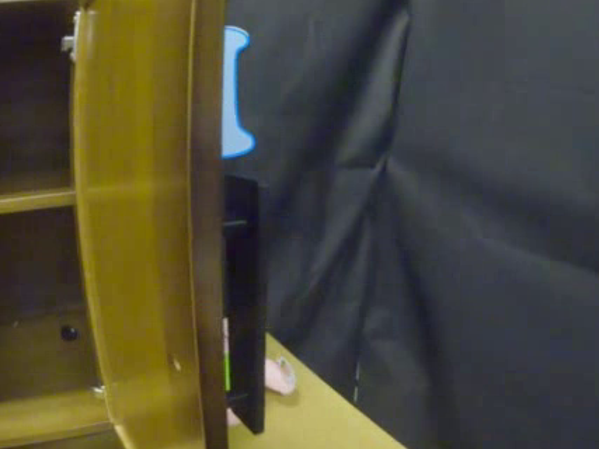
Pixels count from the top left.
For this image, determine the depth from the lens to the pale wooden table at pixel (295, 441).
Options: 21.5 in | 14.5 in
21.5 in
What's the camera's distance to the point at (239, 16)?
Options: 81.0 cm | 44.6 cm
81.0 cm
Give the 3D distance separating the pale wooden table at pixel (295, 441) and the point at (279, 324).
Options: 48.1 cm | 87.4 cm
48.1 cm
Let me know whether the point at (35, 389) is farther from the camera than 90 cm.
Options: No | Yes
No
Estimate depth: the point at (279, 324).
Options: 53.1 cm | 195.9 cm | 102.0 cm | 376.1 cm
102.0 cm
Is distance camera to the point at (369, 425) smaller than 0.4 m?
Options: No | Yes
No
